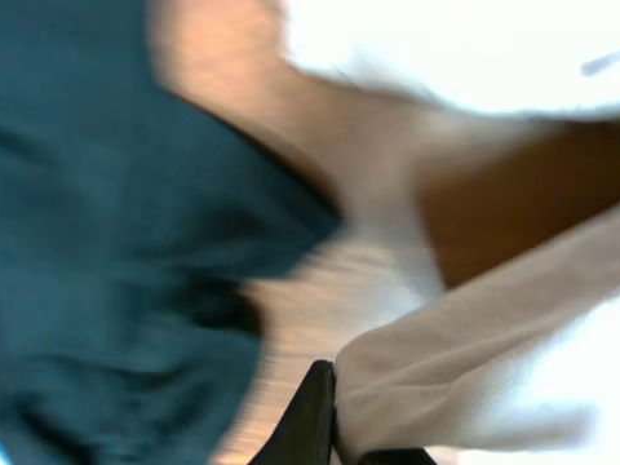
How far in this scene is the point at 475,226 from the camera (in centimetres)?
20.3

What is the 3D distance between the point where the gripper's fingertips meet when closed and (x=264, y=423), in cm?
23.3

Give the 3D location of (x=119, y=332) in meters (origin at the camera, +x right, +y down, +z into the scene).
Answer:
(-0.120, 0.064, 0.278)

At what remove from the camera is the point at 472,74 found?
0.577ft

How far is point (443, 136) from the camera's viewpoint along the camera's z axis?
0.625ft

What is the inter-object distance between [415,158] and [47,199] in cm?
22.4

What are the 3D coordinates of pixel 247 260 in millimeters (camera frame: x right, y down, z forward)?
(-34, 15, 238)

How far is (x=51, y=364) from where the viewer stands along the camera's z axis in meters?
0.31

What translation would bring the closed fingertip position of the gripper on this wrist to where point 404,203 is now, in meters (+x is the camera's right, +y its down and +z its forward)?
(0.040, -0.049, 0.114)

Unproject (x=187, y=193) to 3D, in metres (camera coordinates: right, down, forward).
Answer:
(-0.066, -0.022, 0.238)

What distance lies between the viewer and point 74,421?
313 millimetres

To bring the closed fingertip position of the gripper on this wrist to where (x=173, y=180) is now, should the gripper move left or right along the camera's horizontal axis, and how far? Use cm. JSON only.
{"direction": "left", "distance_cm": 8.2}

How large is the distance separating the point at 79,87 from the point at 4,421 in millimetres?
264

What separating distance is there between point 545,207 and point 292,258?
0.434 feet

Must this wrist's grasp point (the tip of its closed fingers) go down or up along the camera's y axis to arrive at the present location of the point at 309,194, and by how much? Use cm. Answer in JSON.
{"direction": "up", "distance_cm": 5.4}

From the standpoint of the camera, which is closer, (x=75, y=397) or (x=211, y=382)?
(x=211, y=382)

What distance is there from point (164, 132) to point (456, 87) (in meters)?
0.15

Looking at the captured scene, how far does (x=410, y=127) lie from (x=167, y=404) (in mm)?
238

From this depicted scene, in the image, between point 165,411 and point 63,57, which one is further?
point 165,411

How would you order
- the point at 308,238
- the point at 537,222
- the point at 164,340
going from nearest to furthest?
the point at 537,222, the point at 308,238, the point at 164,340

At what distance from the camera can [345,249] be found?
229mm

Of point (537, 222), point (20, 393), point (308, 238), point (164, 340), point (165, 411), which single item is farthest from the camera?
point (20, 393)

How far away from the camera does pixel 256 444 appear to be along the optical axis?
0.31 meters

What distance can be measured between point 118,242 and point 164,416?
0.12 meters

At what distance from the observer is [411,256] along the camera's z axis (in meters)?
0.22

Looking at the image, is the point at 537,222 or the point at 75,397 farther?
the point at 75,397

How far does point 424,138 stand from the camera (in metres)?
0.19
